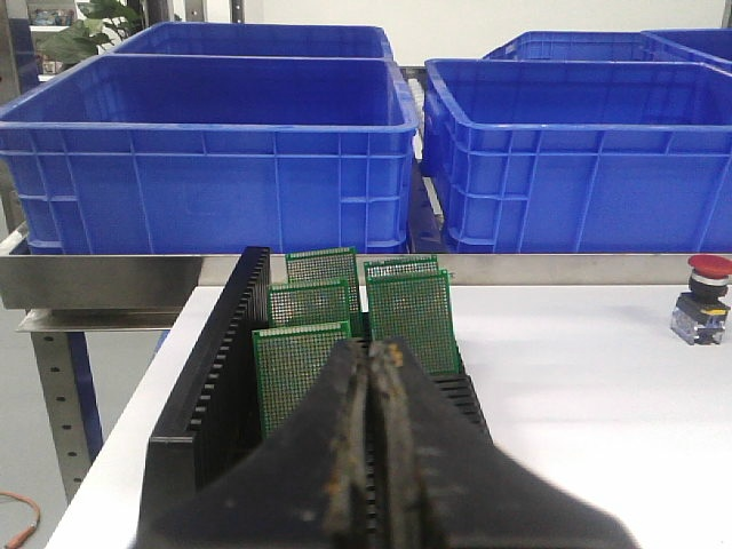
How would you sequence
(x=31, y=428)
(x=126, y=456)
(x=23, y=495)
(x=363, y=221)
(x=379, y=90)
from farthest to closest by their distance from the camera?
1. (x=31, y=428)
2. (x=23, y=495)
3. (x=379, y=90)
4. (x=363, y=221)
5. (x=126, y=456)

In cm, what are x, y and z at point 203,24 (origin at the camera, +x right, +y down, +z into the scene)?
(-30.9, -42.3, 106.4)

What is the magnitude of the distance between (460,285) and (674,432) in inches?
10.71

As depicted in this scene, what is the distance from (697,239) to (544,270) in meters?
0.173

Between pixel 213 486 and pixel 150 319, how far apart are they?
2.064ft

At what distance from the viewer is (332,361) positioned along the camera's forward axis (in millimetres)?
110

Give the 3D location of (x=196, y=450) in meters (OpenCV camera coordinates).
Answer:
(-0.078, 0.092, 0.258)

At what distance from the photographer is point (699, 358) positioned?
49.3 cm

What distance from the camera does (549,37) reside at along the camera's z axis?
1.766 meters

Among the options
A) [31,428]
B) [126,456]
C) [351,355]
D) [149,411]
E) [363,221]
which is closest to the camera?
[351,355]

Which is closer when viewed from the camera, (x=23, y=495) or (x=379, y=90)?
(x=379, y=90)

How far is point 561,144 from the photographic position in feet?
1.857

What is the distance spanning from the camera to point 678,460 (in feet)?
1.234

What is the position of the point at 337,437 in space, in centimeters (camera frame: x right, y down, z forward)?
(-0.4, 2.6, 7.9)

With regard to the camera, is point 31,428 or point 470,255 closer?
point 470,255

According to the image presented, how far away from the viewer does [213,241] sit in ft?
1.997

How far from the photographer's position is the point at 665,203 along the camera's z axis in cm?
60.7

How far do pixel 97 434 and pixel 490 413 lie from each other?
698mm

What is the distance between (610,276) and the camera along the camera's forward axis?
0.634 m

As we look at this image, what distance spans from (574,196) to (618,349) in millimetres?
173

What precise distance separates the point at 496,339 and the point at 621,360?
0.106 meters

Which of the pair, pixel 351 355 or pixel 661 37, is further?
pixel 661 37

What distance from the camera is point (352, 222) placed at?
0.603 meters
